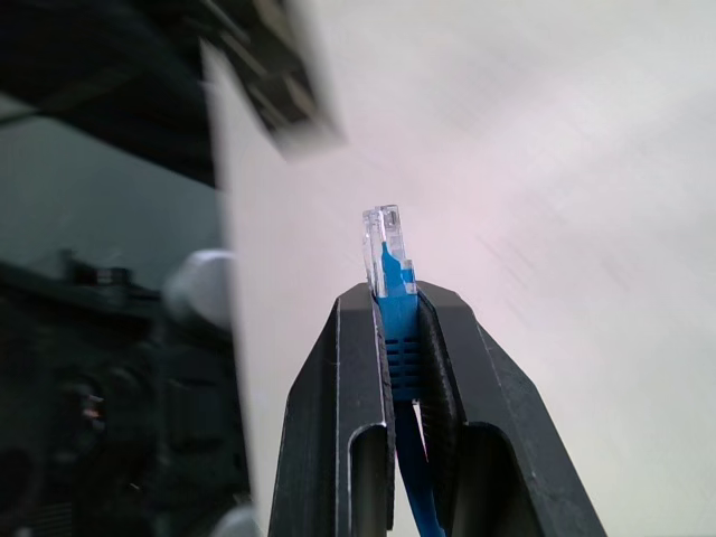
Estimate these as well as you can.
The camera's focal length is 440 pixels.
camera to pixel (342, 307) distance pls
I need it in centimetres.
Roughly 6.5 centimetres.

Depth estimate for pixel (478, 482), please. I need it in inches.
Close to 2.3 inches.

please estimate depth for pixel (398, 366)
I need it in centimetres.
7.6 centimetres from the camera.

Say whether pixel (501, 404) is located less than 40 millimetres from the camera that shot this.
nope

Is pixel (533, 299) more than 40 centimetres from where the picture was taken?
nope

